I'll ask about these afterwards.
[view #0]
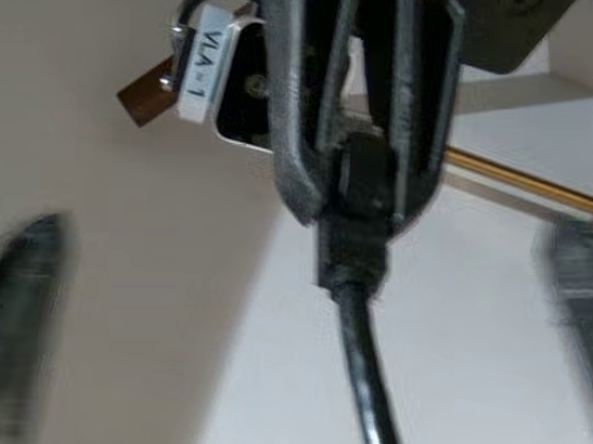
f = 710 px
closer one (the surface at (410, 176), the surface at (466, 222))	The surface at (410, 176)
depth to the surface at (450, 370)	53.1 cm
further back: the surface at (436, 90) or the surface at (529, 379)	The surface at (529, 379)
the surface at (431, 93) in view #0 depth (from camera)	15.5 cm
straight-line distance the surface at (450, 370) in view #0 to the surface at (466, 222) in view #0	14.2 cm
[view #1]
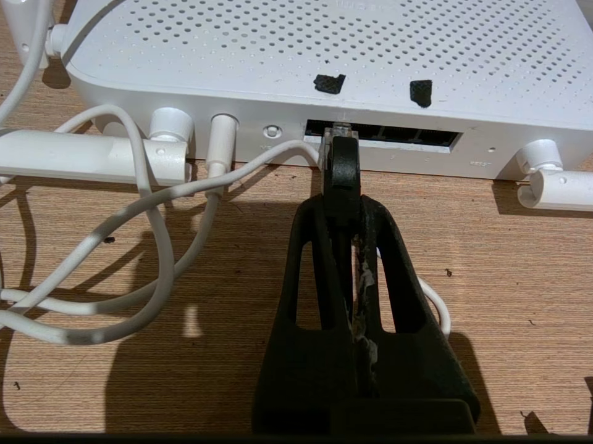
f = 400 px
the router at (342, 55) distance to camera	13.3 cm
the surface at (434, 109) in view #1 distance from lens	12.8 cm
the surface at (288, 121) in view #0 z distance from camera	14.3 cm
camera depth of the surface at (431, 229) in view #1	14.6 cm
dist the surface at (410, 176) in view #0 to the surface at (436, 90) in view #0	2.3 cm
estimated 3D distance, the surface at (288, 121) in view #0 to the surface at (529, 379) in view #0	46.3 cm
